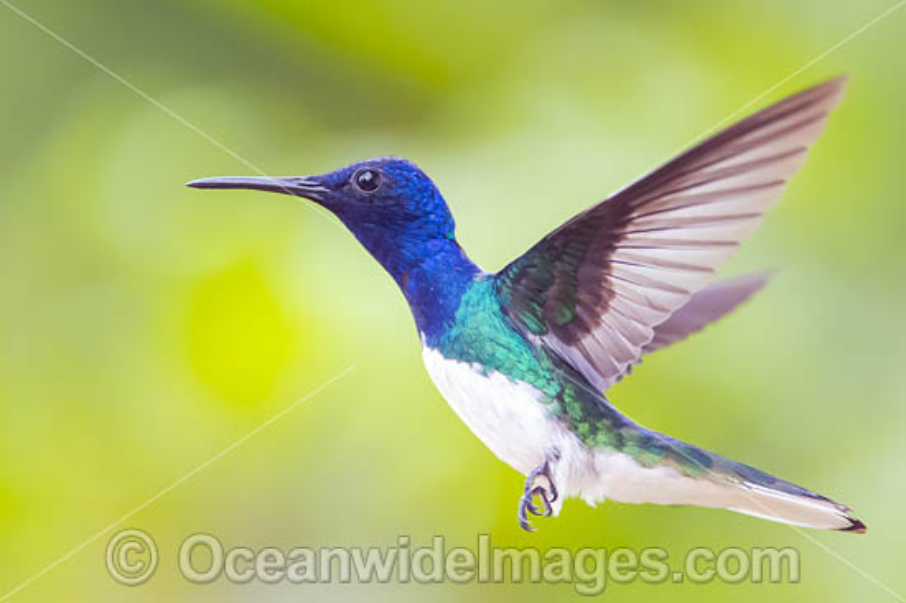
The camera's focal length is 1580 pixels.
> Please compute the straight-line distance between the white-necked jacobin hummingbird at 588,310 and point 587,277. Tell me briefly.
About 0.6cm.
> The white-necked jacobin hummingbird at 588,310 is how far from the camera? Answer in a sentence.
It's about 23.4cm away.
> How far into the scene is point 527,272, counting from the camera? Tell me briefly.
Approximately 23.1cm.
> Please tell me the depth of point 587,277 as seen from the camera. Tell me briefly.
About 23.1cm.
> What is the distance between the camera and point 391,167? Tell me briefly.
Somewhere near 23.2cm.
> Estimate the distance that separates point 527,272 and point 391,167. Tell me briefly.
2.5cm
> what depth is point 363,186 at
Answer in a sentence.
That's 22.9cm.
